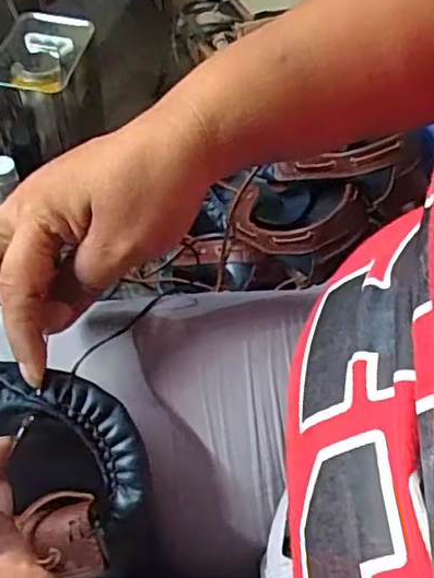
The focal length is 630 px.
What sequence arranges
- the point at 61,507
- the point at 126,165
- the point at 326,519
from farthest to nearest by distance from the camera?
the point at 61,507, the point at 126,165, the point at 326,519

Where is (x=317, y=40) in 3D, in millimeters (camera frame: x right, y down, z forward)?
(45, -110, 284)

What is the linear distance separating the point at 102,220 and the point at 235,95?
0.263ft

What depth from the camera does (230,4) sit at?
1019 millimetres

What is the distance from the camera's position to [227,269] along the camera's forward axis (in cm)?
73.7

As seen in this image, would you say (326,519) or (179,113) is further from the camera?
(179,113)

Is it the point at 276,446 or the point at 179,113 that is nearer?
the point at 179,113

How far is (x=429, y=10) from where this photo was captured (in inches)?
11.23

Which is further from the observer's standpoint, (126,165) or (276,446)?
(276,446)

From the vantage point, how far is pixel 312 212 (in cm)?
68.1

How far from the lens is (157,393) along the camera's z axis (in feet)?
1.042

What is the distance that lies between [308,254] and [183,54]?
1.753ft

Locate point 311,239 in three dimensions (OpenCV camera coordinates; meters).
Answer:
(0.094, -0.049, 0.636)

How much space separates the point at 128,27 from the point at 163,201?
1.022 metres

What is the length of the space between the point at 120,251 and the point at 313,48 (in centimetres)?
12.4

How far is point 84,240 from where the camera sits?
0.271 m

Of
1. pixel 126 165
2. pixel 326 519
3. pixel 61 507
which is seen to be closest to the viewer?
pixel 326 519

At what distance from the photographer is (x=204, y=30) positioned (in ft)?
3.319

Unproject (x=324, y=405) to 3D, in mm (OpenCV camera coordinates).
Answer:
(39, 43, 230)

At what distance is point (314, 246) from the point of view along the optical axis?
638 mm

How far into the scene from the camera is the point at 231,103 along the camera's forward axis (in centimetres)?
27.8

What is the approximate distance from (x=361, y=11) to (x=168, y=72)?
814mm

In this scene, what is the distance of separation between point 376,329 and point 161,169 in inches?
4.37
